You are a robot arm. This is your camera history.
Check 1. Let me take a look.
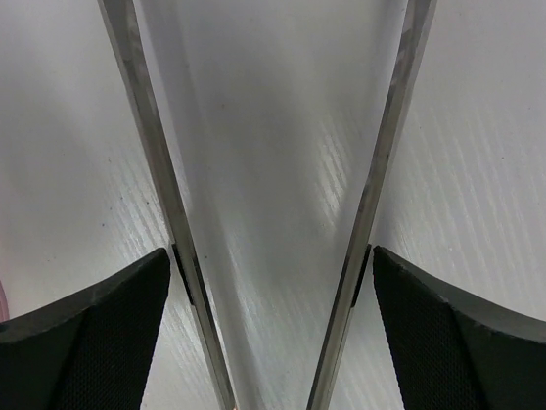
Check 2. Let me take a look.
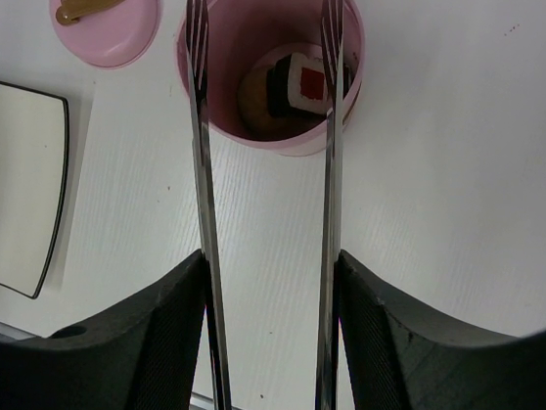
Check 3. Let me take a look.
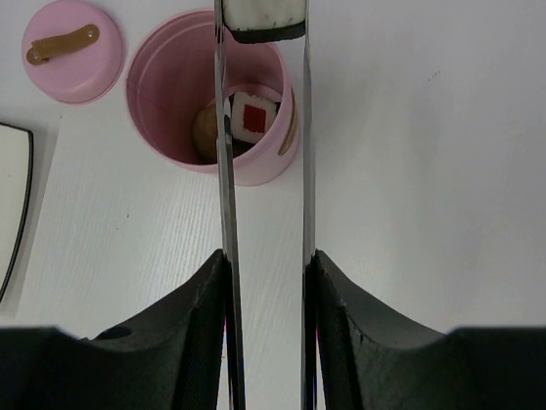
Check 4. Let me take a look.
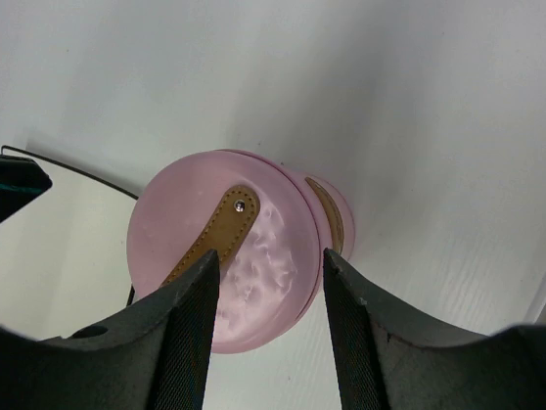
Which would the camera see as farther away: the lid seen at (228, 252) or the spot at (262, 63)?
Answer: Of the lid seen at (228, 252) and the spot at (262, 63), the one farther from the camera is the spot at (262, 63).
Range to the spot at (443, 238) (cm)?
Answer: From where the picture was taken, the spot at (443, 238) is about 30 cm away.
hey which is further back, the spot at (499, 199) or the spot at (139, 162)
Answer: As for the spot at (499, 199) and the spot at (139, 162), the farther away is the spot at (139, 162).
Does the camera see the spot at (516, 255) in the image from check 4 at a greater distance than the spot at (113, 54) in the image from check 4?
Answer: no
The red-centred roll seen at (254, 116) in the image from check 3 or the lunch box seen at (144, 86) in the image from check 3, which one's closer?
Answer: In the depth comparison of the lunch box seen at (144, 86) in the image from check 3 and the red-centred roll seen at (254, 116) in the image from check 3, the closer one is the lunch box.
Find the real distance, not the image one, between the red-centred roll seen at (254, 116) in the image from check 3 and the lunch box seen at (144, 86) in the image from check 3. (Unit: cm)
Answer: distance from the red-centred roll seen at (254, 116) in the image from check 3 to the lunch box seen at (144, 86) in the image from check 3 is roughly 9 cm
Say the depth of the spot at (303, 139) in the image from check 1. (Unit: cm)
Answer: The range from the camera to the spot at (303, 139) in the image from check 1 is 14 cm.
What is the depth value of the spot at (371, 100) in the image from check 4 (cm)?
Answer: The spot at (371, 100) in the image from check 4 lies at roughly 32 cm from the camera.
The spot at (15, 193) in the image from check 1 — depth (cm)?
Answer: The depth of the spot at (15, 193) in the image from check 1 is 15 cm.
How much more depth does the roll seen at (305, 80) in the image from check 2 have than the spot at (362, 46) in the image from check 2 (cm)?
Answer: Taking the spot at (362, 46) in the image from check 2 as the reference, the roll seen at (305, 80) in the image from check 2 is farther away by 7 cm.
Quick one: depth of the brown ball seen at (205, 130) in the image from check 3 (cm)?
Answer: The brown ball seen at (205, 130) in the image from check 3 lies at roughly 37 cm from the camera.
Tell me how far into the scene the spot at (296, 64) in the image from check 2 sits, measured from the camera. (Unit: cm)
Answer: From where the picture was taken, the spot at (296, 64) in the image from check 2 is about 27 cm away.
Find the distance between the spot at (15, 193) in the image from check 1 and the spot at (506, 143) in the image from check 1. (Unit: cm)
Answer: The straight-line distance between the spot at (15, 193) in the image from check 1 and the spot at (506, 143) in the image from check 1 is 19 cm.
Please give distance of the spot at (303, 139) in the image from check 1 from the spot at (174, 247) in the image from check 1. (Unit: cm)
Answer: A straight line from the spot at (303, 139) in the image from check 1 to the spot at (174, 247) in the image from check 1 would be 7 cm long.
